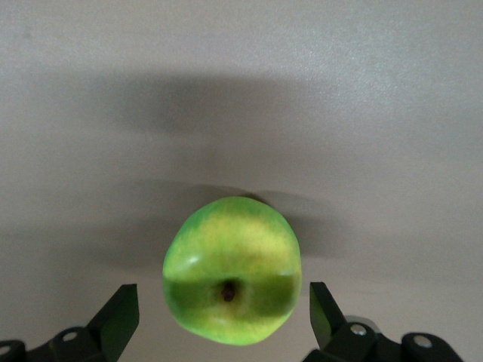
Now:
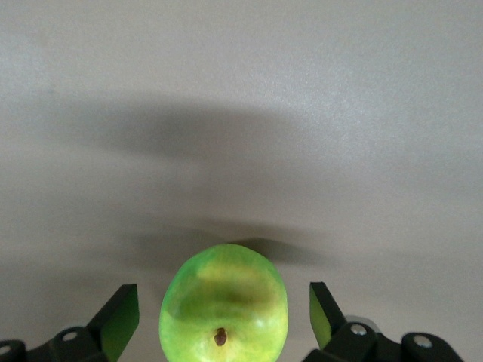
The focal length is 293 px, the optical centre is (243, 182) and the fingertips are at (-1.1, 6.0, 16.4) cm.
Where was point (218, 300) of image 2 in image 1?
[223, 253]
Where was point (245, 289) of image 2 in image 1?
[253, 241]
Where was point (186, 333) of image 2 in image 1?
[191, 289]
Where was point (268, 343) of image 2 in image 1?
[280, 297]
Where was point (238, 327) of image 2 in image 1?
[246, 281]
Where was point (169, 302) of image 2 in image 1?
[171, 257]
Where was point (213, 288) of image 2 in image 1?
[218, 240]
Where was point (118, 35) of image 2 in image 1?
out of view
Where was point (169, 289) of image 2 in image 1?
[170, 245]
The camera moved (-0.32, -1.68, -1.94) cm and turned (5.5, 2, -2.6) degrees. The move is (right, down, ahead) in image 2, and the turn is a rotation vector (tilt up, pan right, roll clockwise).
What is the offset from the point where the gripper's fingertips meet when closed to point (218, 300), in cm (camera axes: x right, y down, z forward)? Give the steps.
In image 1: (223, 253)
Lens distortion: small, but the parallax is too slight for a reliable depth
Depth ≈ 16.1 cm
Right of the camera = (x - centre x) * depth / focal length = (218 - 243) * 16.1 / 293 = -1.4 cm
Down from the camera = (y - centre y) * depth / focal length = (300 - 182) * 16.1 / 293 = 6.5 cm
Offset = (right, down, depth) - fingertips = (-1.4, 6.5, 16.1) - (-1.1, 6.0, 16.4) = (-0.3, 0.5, -0.3) cm
Is that point where the fingertips would close? yes
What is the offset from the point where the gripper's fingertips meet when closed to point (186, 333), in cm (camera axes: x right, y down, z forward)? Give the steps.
In image 1: (191, 289)
Lens distortion: small
With the camera's turn undone = (191, 289) rotated by (-5.5, -2, 2.6) degrees = (172, 320)
Shift in x = 172 - 186 = -14 px
Pixels from centre = 172 - 243 = -71 px
Depth = (focal length * move right - pixels from centre * move ahead) / shift = (293 * (-0.32) - (-71) * (-1.94)) / (-14) = (-93.76 - 137.74) / (-14) = -231.5 / (-14) = 16.5 cm
Right of the camera = (x - centre x) * depth / focal length = (186 - 243) * 16.5 / 293 = -3.2 cm
Down from the camera = (y - centre y) * depth / focal length = (333 - 182) * 16.5 / 293 = 8.5 cm
Offset = (right, down, depth) - fingertips = (-3.2, 8.5, 16.5) - (-1.1, 6.0, 16.4) = (-2.1, 2.5, 0.1) cm
Is that point where the fingertips would close? no
